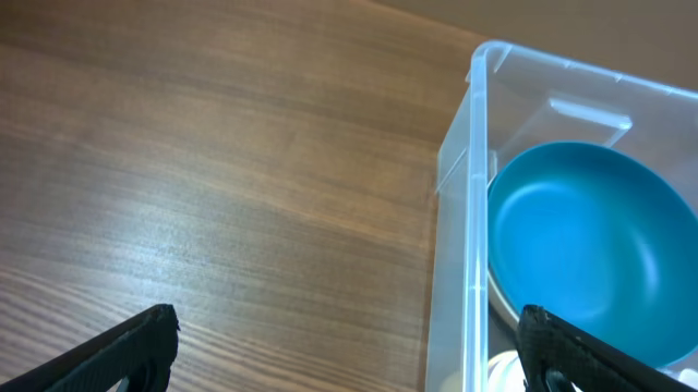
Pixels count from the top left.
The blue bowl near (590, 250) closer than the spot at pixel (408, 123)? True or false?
true

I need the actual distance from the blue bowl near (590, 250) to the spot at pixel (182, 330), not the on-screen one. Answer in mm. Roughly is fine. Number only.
388

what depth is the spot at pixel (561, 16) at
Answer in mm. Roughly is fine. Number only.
493

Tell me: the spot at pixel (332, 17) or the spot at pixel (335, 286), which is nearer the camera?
spot at pixel (335, 286)

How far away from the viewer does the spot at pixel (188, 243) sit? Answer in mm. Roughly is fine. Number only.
327

